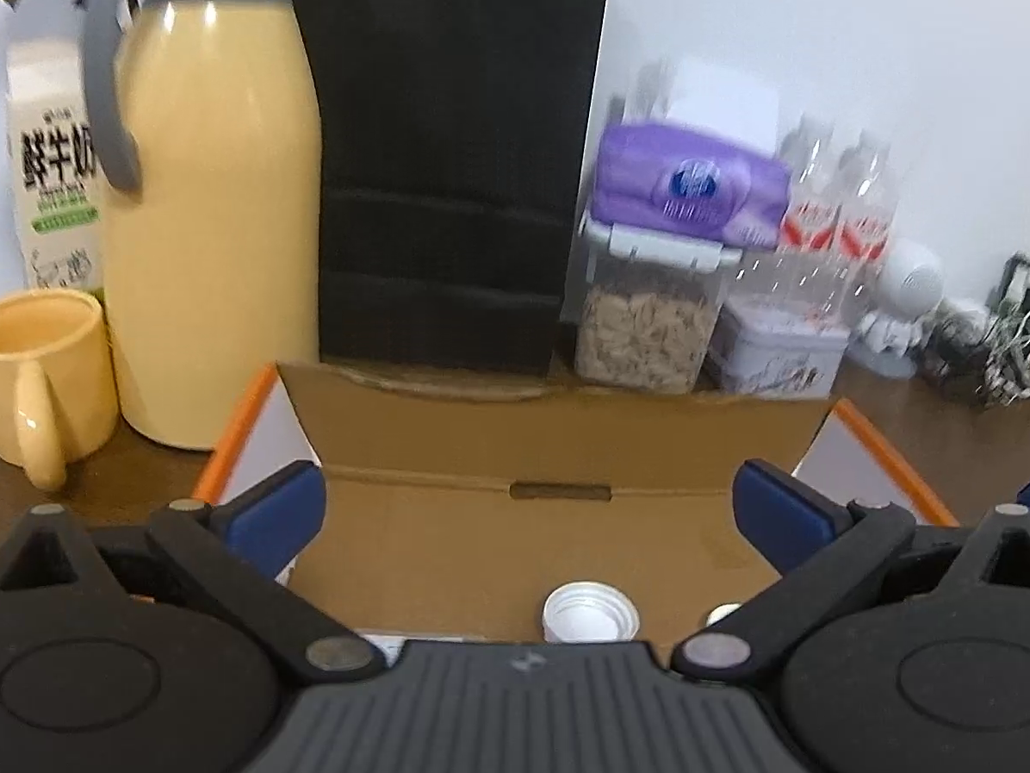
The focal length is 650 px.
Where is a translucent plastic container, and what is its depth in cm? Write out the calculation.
Pixel: (656, 289)
Opposite edges: (585, 299), (716, 322)
Size in the image = √((716 - 585)² + (322 - 299)²) = 133 px
Actual size ≈ 9.9 cm
Distance from the camera = focal length × actual size / size in the image = 650 × 9.9 / 133 = 48.4 cm
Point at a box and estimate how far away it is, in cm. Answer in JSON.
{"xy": [474, 495], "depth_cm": 34.8}
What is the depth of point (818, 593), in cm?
7.0
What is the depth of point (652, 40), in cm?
51.3
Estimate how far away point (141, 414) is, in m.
0.33
